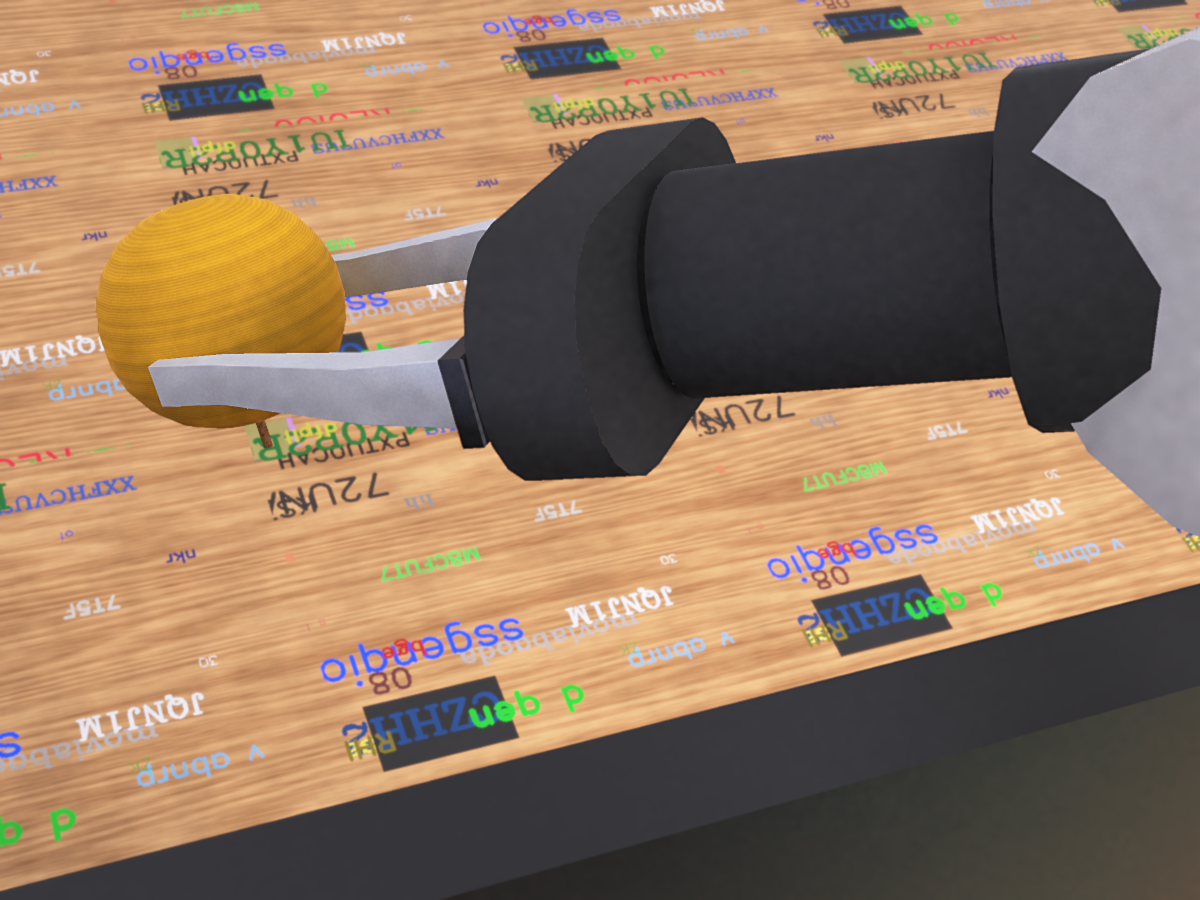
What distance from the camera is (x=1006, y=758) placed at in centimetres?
29.8

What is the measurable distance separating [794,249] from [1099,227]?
0.063 meters

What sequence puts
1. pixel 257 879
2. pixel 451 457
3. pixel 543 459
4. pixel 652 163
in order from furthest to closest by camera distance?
1. pixel 451 457
2. pixel 652 163
3. pixel 543 459
4. pixel 257 879

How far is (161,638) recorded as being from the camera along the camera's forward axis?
129.0cm

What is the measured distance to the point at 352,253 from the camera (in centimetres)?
45.8

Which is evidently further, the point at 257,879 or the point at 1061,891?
the point at 1061,891

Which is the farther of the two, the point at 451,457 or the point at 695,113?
the point at 695,113

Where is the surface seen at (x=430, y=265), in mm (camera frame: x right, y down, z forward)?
(-45, -49, 451)

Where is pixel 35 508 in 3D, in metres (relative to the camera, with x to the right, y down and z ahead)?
(-0.452, 0.047, 1.353)

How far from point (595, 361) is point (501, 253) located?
30mm

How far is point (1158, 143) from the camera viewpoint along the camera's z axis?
0.975ft

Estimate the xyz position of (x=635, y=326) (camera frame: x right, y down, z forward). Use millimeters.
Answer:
(8, -27, 364)

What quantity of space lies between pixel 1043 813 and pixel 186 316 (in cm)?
22.5

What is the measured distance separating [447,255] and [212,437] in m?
1.019

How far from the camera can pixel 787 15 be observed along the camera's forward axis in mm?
1962

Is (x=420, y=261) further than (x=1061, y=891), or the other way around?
(x=420, y=261)

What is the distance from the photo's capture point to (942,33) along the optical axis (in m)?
1.984

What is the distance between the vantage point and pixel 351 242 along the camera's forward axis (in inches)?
63.27

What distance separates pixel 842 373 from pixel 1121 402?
0.059m

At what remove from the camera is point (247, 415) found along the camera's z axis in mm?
424

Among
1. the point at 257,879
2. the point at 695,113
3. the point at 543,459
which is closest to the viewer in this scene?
the point at 257,879

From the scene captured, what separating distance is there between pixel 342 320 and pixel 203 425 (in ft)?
0.145

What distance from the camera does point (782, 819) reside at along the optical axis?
28.2 centimetres
